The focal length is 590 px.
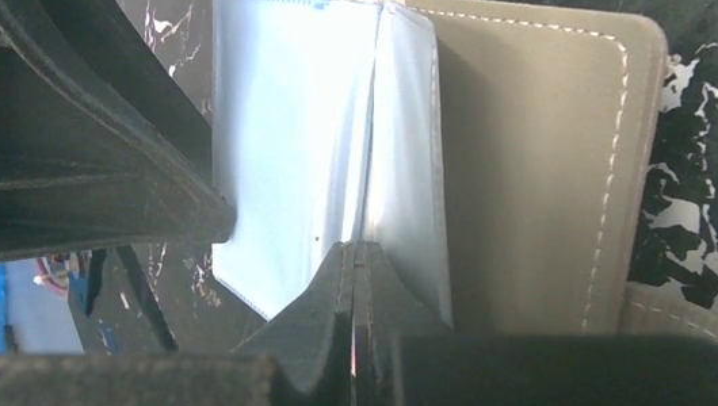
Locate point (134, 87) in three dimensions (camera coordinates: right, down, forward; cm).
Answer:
(-7.1, -3.7, 18.5)

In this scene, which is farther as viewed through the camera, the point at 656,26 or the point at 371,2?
the point at 371,2

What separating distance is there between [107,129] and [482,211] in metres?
0.099

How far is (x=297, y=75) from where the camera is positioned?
0.154 meters

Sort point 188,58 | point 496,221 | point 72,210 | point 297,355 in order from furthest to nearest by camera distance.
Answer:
point 188,58
point 72,210
point 496,221
point 297,355

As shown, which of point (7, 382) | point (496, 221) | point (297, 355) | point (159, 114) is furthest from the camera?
point (159, 114)

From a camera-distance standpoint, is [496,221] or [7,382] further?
[496,221]

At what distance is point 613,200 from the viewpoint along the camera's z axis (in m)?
0.095

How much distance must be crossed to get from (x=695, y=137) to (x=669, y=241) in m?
0.017

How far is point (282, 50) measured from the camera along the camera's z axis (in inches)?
6.15

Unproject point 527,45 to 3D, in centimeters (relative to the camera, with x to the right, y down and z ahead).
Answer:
(3.0, -2.8, 10.2)

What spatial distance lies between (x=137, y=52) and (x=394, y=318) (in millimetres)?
132

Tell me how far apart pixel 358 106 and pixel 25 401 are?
0.114 m

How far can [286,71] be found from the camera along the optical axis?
15.7cm

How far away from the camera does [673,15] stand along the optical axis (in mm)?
90

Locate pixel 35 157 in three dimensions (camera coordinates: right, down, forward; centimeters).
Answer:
(-8.3, -1.2, 15.0)

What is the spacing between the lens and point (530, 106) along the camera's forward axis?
0.103 m

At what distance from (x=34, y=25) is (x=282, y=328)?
9.0 cm

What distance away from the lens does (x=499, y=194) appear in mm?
113

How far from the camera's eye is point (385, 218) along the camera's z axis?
14.2 centimetres

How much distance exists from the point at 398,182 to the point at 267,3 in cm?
6.2

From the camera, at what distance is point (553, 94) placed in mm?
99
